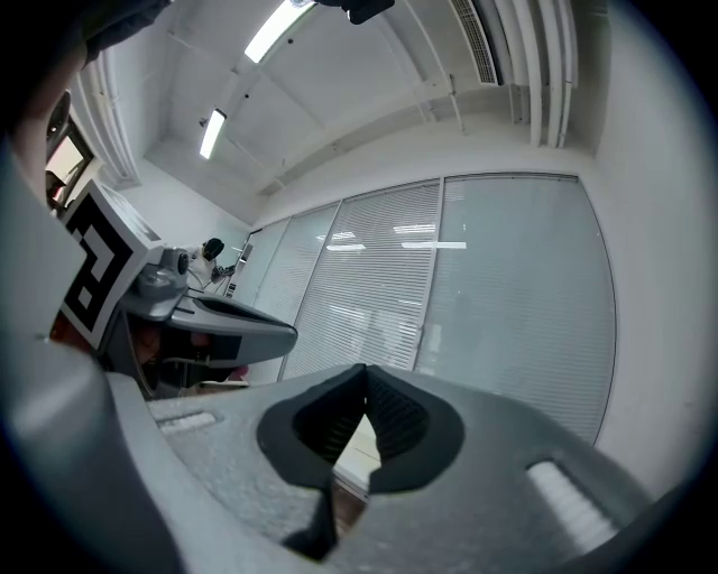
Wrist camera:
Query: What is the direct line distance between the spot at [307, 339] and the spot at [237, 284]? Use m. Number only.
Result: 2.44
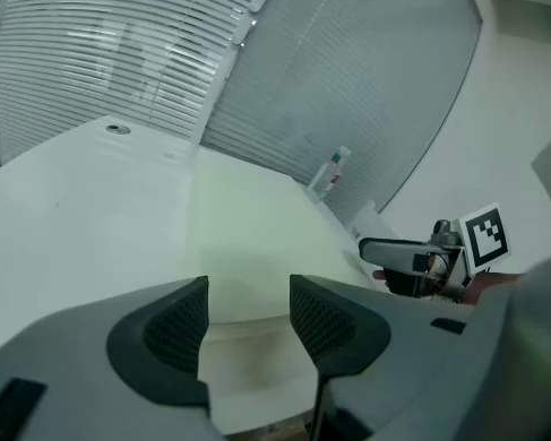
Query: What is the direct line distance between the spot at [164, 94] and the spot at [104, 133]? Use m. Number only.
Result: 0.21
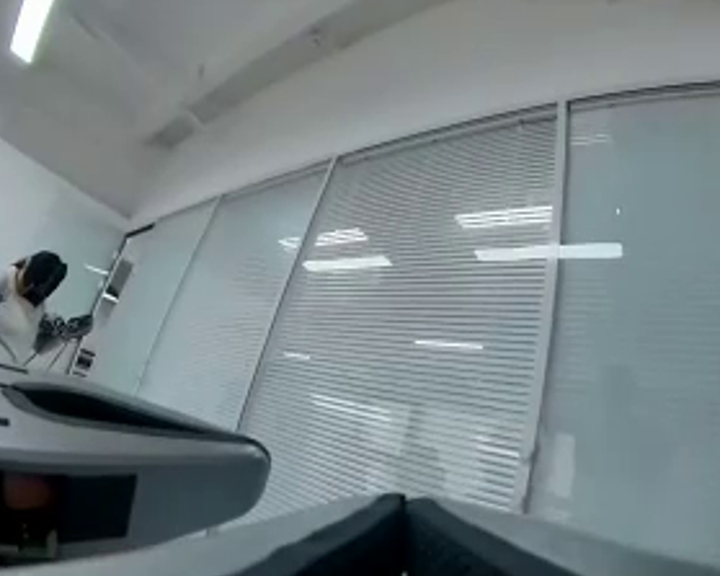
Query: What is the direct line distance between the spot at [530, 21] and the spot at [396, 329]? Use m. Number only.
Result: 1.68
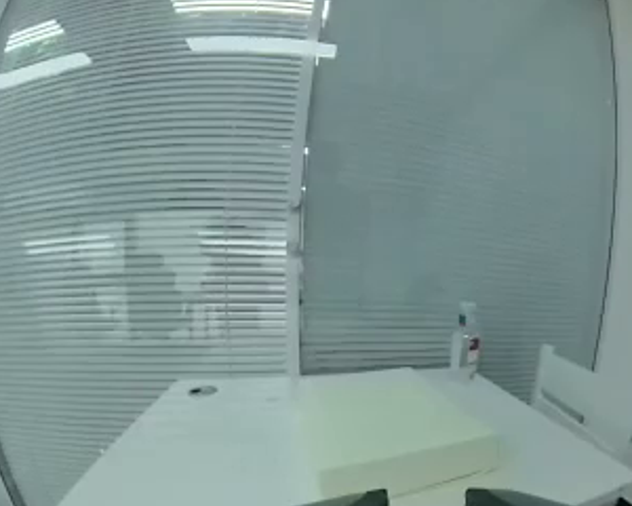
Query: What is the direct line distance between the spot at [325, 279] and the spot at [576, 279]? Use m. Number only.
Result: 0.88
